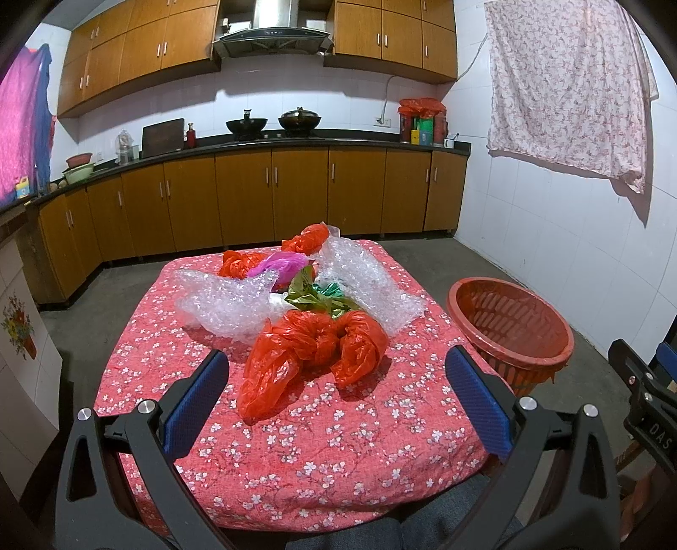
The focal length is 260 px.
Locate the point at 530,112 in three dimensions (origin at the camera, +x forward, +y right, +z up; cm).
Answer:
(103.2, 119.1, 100.6)

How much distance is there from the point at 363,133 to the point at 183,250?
1.768 meters

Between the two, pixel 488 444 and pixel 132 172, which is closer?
pixel 488 444

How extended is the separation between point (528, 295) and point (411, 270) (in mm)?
1149

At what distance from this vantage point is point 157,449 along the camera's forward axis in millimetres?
46

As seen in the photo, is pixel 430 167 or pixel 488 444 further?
pixel 430 167

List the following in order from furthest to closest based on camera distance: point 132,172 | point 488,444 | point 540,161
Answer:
point 132,172 → point 540,161 → point 488,444

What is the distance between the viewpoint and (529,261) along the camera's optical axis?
135.1cm

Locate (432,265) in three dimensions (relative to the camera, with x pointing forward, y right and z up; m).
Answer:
(1.676, 0.638, 0.073)

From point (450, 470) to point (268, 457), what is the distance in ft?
0.634

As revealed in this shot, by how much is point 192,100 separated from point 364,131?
1547 mm

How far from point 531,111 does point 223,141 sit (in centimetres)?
228.7

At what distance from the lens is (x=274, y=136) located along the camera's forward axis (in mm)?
1620

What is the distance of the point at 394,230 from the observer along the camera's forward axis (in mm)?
1966

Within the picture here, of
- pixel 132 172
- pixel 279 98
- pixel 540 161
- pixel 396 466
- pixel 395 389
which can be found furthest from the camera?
pixel 279 98

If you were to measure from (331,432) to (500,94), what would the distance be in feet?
6.790

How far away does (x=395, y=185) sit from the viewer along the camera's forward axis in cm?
178.8

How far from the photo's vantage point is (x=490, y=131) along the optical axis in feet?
4.679

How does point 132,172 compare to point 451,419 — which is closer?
point 451,419

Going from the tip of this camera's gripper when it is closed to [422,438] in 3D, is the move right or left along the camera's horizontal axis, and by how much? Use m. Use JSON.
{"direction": "right", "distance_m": 0.086}

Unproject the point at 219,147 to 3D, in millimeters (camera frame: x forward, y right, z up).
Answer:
(1407, -758, 821)

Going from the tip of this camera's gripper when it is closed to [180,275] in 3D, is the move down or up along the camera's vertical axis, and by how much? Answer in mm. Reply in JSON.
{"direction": "up", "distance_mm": 36}

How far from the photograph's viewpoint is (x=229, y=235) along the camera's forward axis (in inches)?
66.95

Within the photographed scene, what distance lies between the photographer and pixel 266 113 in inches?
70.73

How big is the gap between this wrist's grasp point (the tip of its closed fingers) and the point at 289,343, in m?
0.149

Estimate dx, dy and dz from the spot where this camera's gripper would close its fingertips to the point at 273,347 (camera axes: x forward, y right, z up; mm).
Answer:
(129, -67, -41)

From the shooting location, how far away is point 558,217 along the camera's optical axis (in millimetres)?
1067
